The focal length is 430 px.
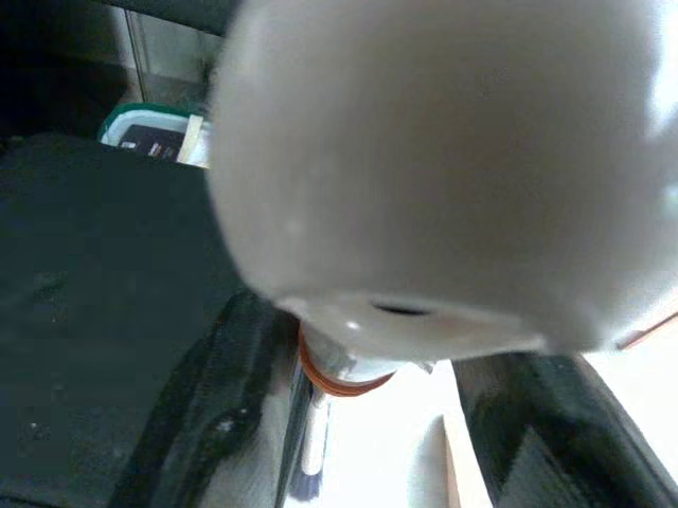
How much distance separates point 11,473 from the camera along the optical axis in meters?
0.287

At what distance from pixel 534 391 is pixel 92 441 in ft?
1.133

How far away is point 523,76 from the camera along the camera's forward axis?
0.162ft

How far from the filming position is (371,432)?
0.755 m

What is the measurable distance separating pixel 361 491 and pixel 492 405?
2.385 feet

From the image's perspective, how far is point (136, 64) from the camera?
0.797 meters

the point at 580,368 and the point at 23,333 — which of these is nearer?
the point at 580,368

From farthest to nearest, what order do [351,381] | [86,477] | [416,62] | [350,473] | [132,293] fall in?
[350,473] → [132,293] → [86,477] → [351,381] → [416,62]

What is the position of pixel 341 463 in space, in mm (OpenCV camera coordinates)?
(-8, 356, 717)

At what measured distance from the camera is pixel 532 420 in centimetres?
6.0

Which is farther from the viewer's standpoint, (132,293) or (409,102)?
(132,293)

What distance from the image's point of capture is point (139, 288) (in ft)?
1.278

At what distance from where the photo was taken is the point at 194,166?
0.506 m

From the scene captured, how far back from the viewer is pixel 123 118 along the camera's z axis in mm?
791

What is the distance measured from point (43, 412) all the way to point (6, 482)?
46mm

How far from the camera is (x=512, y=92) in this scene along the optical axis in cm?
5.0

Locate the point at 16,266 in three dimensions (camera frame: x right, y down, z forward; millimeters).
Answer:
(-295, 13, 380)

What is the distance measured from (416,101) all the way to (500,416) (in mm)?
50

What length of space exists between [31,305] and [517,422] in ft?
1.373

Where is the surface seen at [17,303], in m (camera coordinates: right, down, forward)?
(-0.279, 0.044, 0.360)

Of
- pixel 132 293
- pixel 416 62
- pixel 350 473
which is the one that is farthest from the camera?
pixel 350 473

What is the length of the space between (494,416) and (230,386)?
1.66 inches
